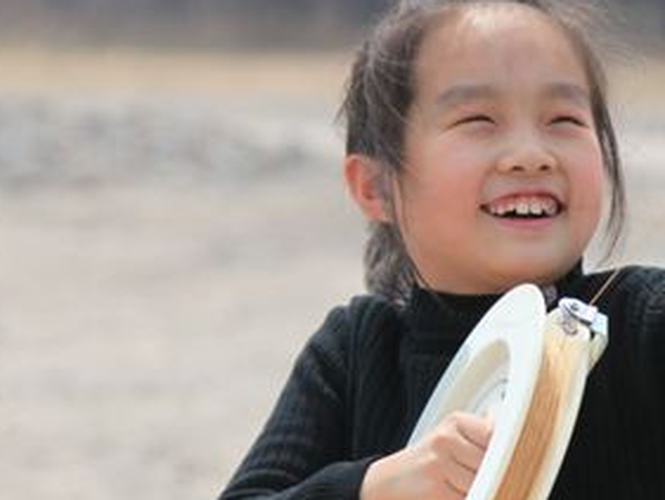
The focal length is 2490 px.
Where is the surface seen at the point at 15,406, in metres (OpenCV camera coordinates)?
(-1.13, 0.56, 9.00)

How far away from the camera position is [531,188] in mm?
2294

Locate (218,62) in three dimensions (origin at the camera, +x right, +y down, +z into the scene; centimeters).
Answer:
(-138, -227, 3036)

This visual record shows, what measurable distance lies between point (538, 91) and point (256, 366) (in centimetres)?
751

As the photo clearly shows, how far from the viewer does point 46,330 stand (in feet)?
35.5

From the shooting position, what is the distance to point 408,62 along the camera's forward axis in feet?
7.89

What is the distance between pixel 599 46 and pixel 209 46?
31029mm

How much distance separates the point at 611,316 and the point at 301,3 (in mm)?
32273

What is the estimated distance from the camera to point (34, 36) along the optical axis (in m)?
35.0

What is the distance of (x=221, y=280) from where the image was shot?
12178mm

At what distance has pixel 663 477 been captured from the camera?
2.27 m

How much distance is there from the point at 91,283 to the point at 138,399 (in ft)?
10.3

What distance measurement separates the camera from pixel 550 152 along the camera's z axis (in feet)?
7.48

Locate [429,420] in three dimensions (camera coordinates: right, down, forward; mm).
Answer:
(88, 155, 2265)

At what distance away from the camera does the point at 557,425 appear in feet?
6.67

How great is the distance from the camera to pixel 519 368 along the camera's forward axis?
6.66 feet

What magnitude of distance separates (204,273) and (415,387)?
1010cm
